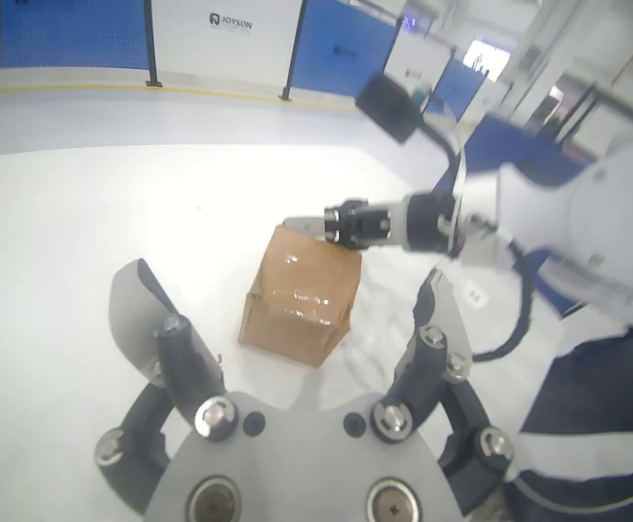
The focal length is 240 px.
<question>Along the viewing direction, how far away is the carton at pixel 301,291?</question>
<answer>174 millimeters</answer>
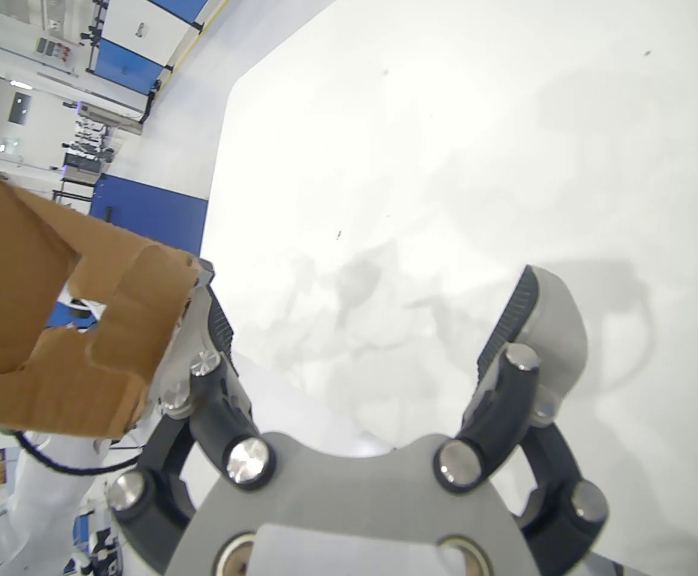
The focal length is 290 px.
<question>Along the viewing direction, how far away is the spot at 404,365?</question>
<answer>285 millimeters</answer>
